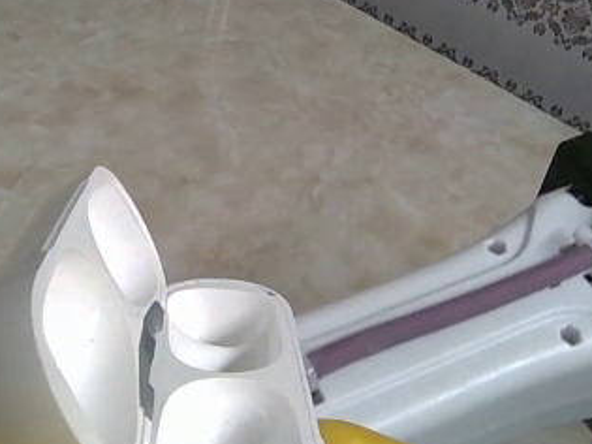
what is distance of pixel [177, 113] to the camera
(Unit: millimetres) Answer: 685
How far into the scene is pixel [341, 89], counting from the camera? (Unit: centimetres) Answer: 77
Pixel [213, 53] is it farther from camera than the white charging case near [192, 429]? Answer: yes
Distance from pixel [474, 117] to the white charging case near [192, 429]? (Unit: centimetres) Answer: 74
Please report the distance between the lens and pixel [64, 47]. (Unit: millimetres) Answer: 722
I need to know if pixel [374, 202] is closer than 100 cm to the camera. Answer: yes
